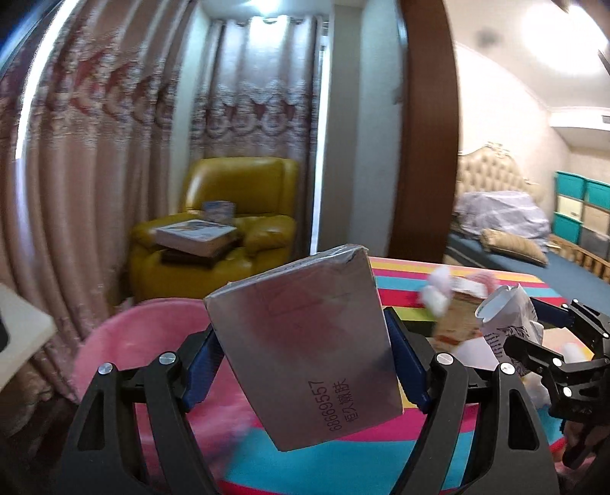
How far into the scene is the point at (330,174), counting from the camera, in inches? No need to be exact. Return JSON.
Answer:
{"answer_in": 63}
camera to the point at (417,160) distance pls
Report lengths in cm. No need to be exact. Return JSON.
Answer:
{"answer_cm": 77}
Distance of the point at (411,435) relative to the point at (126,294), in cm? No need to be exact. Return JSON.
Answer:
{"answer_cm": 146}
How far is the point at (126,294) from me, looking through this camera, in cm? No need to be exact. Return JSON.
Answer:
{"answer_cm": 105}
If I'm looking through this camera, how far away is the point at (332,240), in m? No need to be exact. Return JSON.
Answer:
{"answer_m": 1.76}
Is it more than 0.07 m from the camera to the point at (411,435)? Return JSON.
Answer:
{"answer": true}
